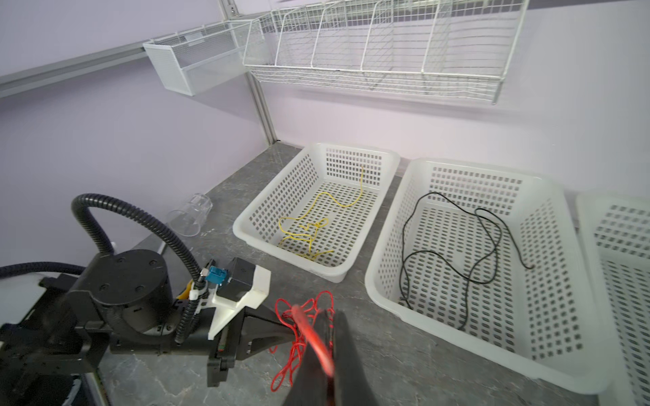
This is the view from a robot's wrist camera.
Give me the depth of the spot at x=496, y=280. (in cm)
It's 40.4 centimetres away.
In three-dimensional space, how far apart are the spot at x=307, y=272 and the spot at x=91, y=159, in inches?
22.8 inches
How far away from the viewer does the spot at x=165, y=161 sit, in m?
Depth: 0.675 metres.
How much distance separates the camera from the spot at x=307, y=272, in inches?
Estimated at 18.8 inches.
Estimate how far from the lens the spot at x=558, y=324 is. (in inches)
11.6 inches or so.
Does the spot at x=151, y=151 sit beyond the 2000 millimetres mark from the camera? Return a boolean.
False
